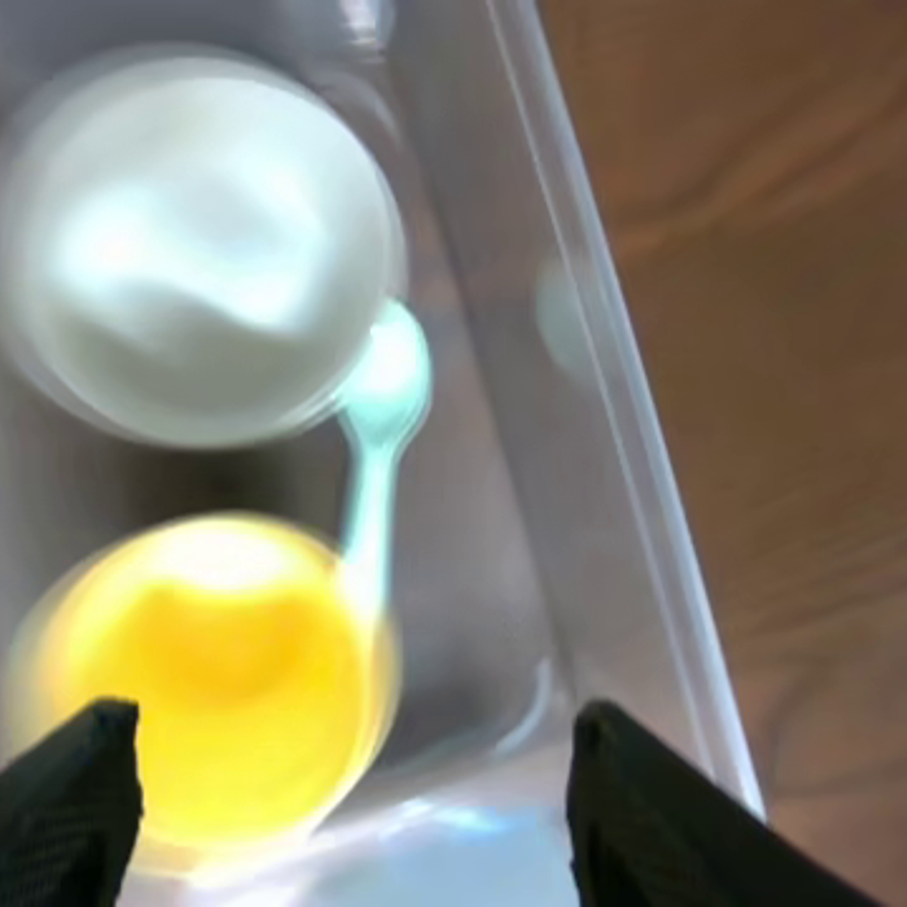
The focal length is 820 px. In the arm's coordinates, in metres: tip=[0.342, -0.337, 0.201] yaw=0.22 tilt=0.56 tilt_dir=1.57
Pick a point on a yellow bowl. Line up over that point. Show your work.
Yellow bowl: pixel (202, 621)
Spot straight below the gripper: (275, 632)
Offset right in the image ≈ -0.018 m
Offset up in the image ≈ 0.003 m
Image right, in the arm's axes = (cos(yaw), sin(yaw)) = (cos(0.22), sin(0.22)) = (0.976, 0.218)
Image up, in the arm's axes = (-sin(yaw), cos(yaw)) = (-0.218, 0.976)
Move = offset right × image right + offset up × image up = -0.018 × (0.976, 0.218) + 0.003 × (-0.218, 0.976) = (-0.018, -0.001) m
Target = tip + move = (0.342, -0.337) + (-0.018, -0.001) = (0.324, -0.338) m
Distance to move = √((-0.018)² + (-0.001)²) = 0.018 m
Lined up already (within 0.02 m)? 0.018 < 0.02, so yes
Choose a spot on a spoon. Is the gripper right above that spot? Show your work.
Spoon: pixel (381, 401)
Spot straight below the gripper: (275, 632)
Offset right in the image ≈ 0.045 m
Offset up in the image ≈ 0.072 m
Image right, in the arm's axes = (cos(yaw), sin(yaw)) = (cos(0.22), sin(0.22)) = (0.976, 0.218)
Image up, in the arm's axes = (-sin(yaw), cos(yaw)) = (-0.218, 0.976)
Move = offset right × image right + offset up × image up = 0.045 × (0.976, 0.218) + 0.072 × (-0.218, 0.976) = (0.028, 0.080) m
Target = tip + move = (0.342, -0.337) + (0.028, 0.080) = (0.370, -0.257) m
Distance to move = √(0.028² + 0.080²) = 0.085 m
Lined up (within 0.02 m)? 0.085 ≥ 0.02, so no
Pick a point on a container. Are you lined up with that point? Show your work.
Container: pixel (550, 608)
Spot straight below the gripper: (275, 632)
Offset right in the image ≈ 0.112 m
Offset up in the image ≈ -0.006 m (measured in the arm's xy plane; from this camera angle, the point appears above the landing spot)
Image right, in the arm's axes = (cos(yaw), sin(yaw)) = (cos(0.22), sin(0.22)) = (0.976, 0.218)
Image up, in the arm's axes = (-sin(yaw), cos(yaw)) = (-0.218, 0.976)
Move = offset right × image right + offset up × image up = 0.112 × (0.976, 0.218) + (-0.006) × (-0.218, 0.976) = (0.111, 0.019) m
Target = tip + move = (0.342, -0.337) + (0.111, 0.019) = (0.453, -0.318) m
Distance to move = √(0.111² + 0.019²) = 0.113 m
Lined up (within 0.02 m)? 0.113 ≥ 0.02, so no
